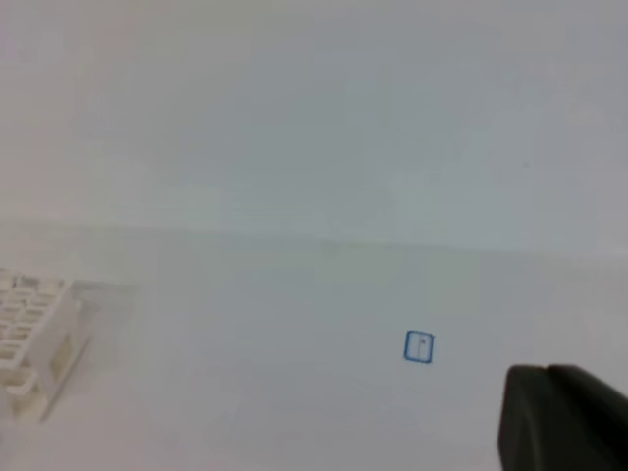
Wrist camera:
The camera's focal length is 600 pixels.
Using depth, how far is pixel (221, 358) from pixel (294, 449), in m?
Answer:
I get 0.110 m.
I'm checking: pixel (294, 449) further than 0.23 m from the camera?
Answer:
yep
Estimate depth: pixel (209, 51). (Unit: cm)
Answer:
About 53.7 cm.
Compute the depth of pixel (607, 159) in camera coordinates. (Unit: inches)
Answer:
Close to 23.6 in.
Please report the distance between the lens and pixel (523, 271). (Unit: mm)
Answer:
Its depth is about 653 mm.
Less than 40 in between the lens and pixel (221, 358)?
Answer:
yep
